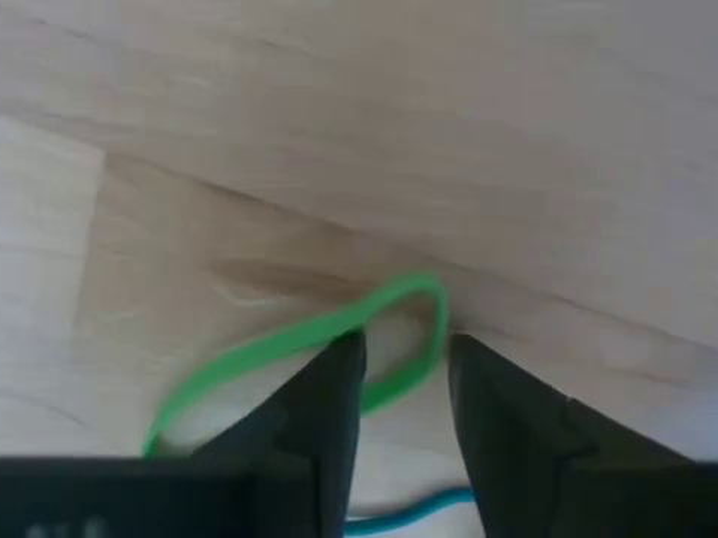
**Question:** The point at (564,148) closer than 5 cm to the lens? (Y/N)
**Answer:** N

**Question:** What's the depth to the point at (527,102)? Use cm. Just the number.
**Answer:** 8.3

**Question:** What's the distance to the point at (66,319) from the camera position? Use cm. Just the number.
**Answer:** 8.9

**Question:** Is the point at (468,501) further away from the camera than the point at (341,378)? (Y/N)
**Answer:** Y

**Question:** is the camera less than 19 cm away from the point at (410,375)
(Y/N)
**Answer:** Y

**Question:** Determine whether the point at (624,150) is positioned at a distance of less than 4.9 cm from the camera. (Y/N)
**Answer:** N

